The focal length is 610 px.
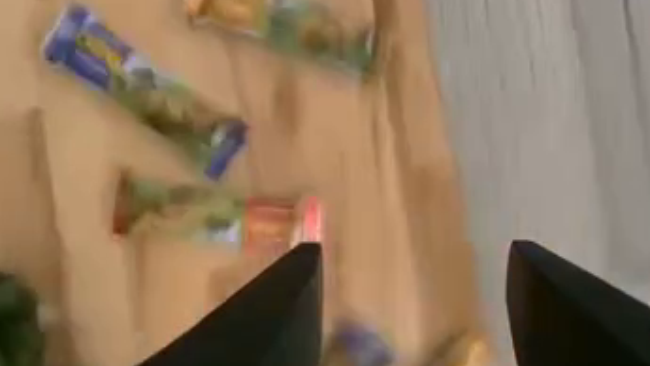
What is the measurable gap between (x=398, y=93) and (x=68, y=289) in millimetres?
250

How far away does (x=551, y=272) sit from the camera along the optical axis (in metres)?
0.089

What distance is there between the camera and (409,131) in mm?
395

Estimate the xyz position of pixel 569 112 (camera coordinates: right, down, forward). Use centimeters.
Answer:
(16.0, -4.6, 39.0)

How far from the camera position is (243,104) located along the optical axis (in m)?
0.400

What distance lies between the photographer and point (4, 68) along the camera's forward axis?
1.338 ft

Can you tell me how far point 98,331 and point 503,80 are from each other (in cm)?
31.0

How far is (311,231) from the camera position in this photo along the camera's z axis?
0.394 meters

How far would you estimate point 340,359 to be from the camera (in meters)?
0.402

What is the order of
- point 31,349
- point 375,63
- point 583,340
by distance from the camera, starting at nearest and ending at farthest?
point 583,340 → point 31,349 → point 375,63

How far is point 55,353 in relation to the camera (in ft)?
1.231

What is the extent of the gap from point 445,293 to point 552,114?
136 mm

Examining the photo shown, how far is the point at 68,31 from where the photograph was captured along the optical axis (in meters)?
0.393

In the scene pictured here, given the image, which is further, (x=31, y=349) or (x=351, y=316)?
(x=351, y=316)

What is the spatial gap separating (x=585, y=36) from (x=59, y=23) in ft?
1.122

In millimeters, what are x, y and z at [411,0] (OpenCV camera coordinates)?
(57, -119, 392)

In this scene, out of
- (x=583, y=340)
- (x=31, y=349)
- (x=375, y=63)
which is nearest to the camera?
(x=583, y=340)

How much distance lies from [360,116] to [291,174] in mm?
59

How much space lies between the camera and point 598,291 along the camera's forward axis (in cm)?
8.0

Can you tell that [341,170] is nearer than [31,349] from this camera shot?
No

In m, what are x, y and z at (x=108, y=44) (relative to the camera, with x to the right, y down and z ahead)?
(-0.136, -0.087, 0.389)

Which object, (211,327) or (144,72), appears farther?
(144,72)

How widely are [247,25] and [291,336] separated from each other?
334mm
